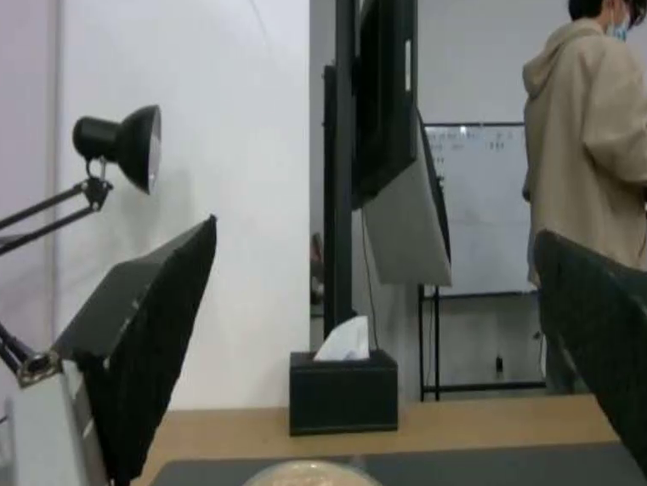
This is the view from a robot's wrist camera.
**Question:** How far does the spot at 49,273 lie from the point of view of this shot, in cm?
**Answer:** 86.9 cm

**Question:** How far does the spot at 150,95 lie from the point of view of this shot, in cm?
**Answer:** 90.2 cm

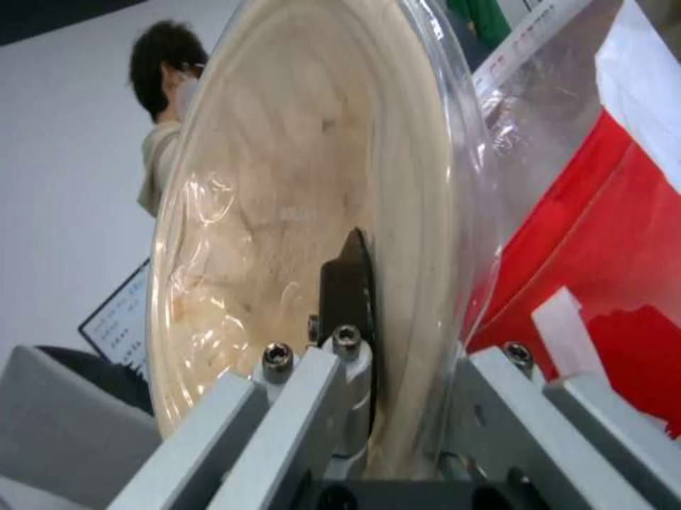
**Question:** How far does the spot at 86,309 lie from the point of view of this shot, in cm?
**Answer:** 232.8 cm

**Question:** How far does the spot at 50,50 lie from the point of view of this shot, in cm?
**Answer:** 271.9 cm

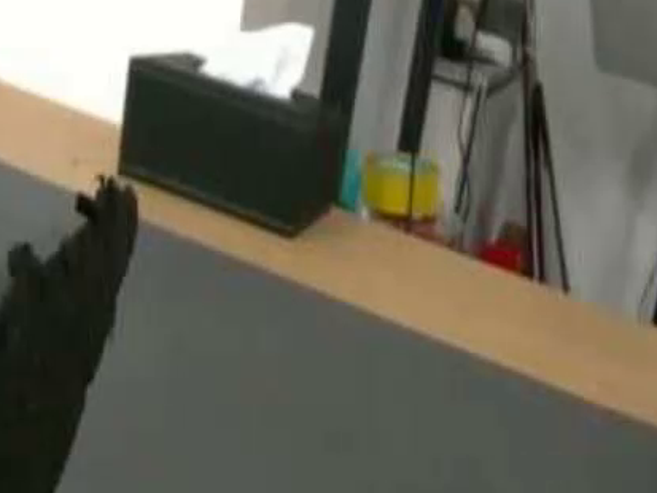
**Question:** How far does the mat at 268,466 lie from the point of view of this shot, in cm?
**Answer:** 44.6 cm

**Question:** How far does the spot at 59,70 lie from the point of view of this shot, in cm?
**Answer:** 101.3 cm

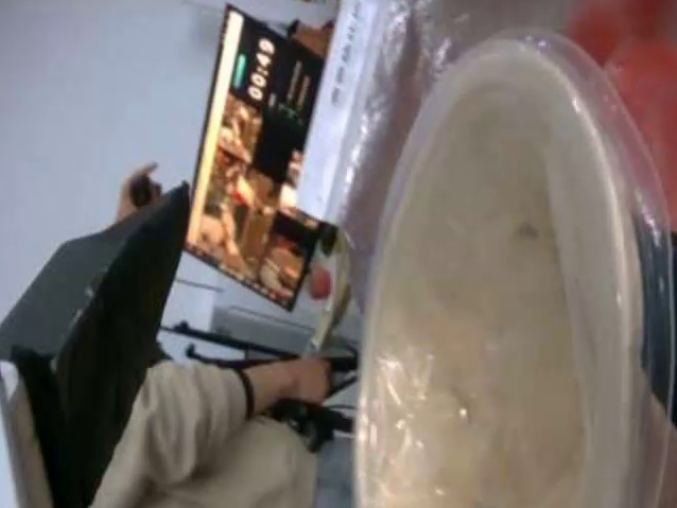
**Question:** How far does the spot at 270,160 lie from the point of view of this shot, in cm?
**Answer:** 137.7 cm

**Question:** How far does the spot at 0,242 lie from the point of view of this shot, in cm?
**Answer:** 300.7 cm

